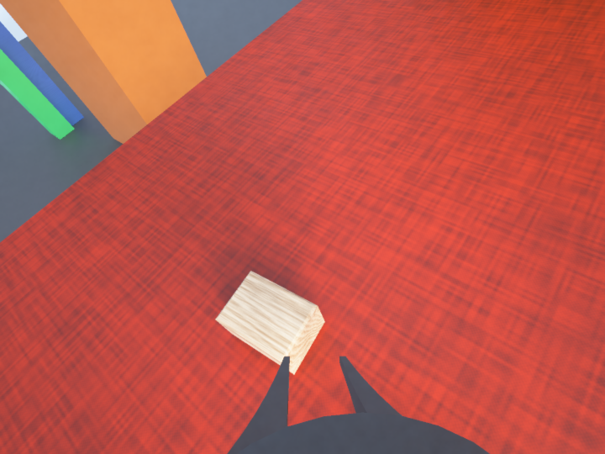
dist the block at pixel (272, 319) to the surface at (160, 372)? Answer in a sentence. It's about 3.5 inches.
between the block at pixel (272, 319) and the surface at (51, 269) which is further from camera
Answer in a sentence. That would be the surface at (51, 269).
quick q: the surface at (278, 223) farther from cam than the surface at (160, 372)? Yes.
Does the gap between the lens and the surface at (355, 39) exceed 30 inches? No.
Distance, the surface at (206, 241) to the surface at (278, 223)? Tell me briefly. Just about 2.4 inches.
